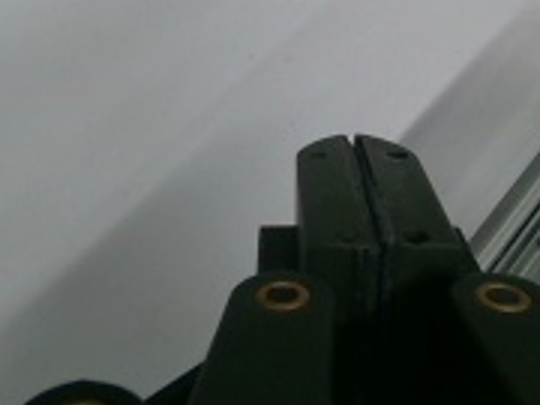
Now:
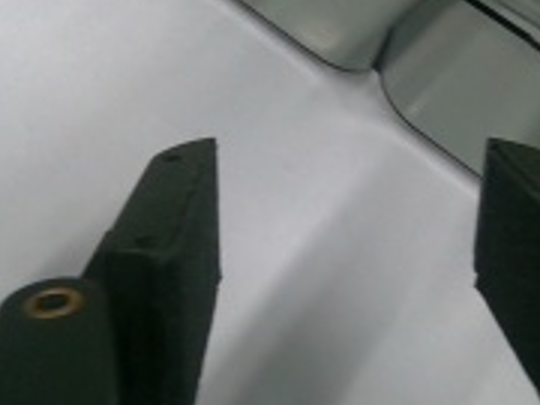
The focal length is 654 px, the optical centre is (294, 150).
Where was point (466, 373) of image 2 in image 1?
out of view
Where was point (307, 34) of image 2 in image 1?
out of view
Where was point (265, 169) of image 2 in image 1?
out of view
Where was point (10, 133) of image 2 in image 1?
out of view
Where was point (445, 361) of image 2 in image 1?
out of view
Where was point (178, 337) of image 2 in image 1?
on the gripper
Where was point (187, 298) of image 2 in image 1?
on the gripper
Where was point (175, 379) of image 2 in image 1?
on the gripper
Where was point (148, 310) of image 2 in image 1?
on the gripper
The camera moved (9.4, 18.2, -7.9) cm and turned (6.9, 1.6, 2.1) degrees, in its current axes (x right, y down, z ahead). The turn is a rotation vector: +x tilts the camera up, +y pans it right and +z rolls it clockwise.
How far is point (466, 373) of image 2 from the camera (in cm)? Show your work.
In image 1: out of view, so can't triangulate
Depth: about 13.6 cm
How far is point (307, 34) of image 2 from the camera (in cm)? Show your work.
In image 1: out of view, so can't triangulate
Depth: about 16.4 cm
